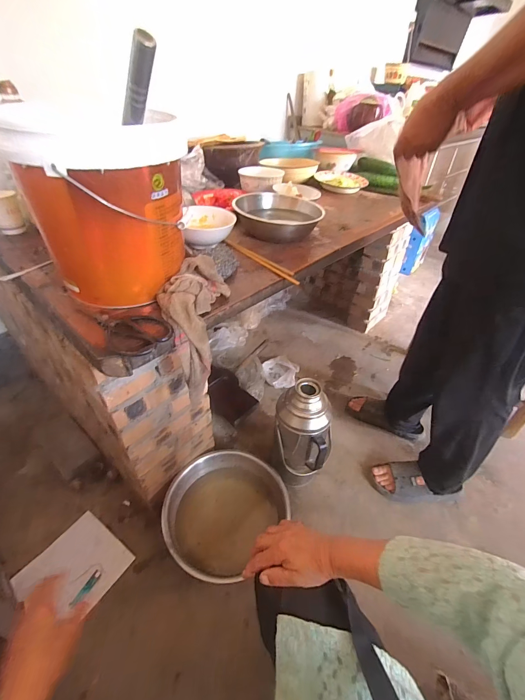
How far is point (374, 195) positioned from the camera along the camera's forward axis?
3.958 feet

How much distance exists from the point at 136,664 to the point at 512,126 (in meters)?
1.21

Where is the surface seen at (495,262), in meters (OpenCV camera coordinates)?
(0.410, -0.153, 0.549)

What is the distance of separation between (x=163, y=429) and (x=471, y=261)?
748 mm

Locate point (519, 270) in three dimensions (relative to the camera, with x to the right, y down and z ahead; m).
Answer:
(0.432, -0.134, 0.526)

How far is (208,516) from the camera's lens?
86.2 cm

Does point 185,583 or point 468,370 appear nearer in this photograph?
point 468,370

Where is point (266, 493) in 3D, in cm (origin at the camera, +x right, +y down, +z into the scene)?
(1.2, 41.8, 90.8)

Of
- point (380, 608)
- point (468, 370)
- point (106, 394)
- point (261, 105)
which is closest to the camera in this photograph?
point (106, 394)

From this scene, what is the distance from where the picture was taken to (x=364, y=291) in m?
1.50

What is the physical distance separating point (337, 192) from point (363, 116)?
518mm

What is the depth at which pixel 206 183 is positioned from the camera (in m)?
1.00

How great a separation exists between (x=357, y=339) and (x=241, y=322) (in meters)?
0.59

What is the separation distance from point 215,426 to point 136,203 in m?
0.81

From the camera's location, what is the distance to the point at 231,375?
116.9cm

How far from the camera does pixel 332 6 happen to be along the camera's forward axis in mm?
1863

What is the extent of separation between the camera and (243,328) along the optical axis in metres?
1.47

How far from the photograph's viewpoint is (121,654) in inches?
26.19

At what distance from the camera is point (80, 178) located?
0.40 m

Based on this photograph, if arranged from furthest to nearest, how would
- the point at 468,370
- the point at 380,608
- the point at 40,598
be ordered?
the point at 380,608 → the point at 468,370 → the point at 40,598

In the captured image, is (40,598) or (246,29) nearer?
(40,598)

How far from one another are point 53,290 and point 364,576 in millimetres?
671
